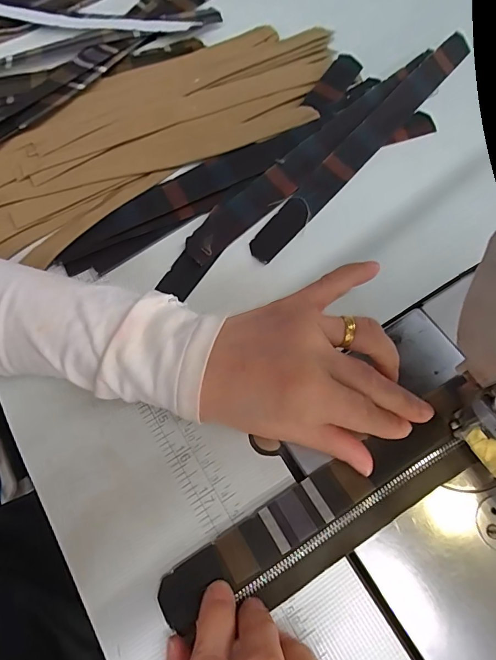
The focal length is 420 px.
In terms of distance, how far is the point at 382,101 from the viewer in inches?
12.21

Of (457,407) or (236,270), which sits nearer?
(457,407)

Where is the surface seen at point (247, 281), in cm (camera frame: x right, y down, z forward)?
(-0.1, -3.1, 27.1)

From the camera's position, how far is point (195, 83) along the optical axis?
0.329m

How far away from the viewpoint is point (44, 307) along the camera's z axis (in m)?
0.210

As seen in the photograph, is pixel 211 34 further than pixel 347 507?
Yes

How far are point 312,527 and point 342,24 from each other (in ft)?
1.316

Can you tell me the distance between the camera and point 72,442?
231 millimetres

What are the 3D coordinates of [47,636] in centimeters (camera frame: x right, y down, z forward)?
(-13.6, 20.9, 28.3)

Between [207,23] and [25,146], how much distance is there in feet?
0.625

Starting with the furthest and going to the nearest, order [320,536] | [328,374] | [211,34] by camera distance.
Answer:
1. [211,34]
2. [320,536]
3. [328,374]

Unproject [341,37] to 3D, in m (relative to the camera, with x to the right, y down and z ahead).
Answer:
(0.080, -0.250, 0.356)

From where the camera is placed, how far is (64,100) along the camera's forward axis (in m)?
0.323

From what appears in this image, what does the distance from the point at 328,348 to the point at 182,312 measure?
79 mm

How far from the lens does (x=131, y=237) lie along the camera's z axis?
27.7 centimetres

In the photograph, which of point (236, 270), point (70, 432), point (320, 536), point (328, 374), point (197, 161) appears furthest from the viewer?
point (197, 161)

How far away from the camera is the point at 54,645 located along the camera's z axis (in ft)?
0.909

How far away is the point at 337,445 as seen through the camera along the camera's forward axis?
0.680 feet

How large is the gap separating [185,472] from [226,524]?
0.034 m

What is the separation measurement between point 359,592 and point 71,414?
17.7 cm

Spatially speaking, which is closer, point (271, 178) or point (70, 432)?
point (70, 432)

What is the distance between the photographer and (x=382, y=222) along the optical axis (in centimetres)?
28.5

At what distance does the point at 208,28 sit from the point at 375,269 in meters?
0.292
